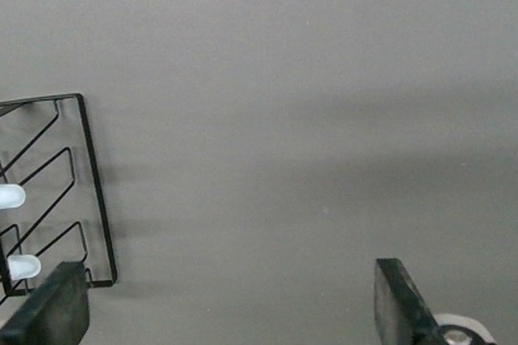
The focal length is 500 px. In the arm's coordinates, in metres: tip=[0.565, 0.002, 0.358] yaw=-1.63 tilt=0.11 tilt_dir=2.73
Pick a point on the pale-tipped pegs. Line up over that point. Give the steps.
Pale-tipped pegs: pixel (8, 199)
Where the gripper would land: (266, 98)
Error right in the image ~ -0.204 m
Error up in the image ~ -0.052 m
Image right, in the arm's axes = (cos(yaw), sin(yaw)) = (cos(-1.63), sin(-1.63)) = (-0.059, -0.998)
Image up, in the arm's axes = (-sin(yaw), cos(yaw)) = (0.998, -0.059)
Move = error right * image right + error up * image up = -0.204 * (-0.059, -0.998) + (-0.052) * (0.998, -0.059) = (-0.040, 0.207) m
Goal = tip + move = (0.565, 0.002) + (-0.040, 0.207) = (0.525, 0.209) m
Distance to move = sqrt((-0.040)**2 + 0.207**2) = 0.211 m
Lined up before the move (within 0.02 m)? 0.211 >= 0.02, so no
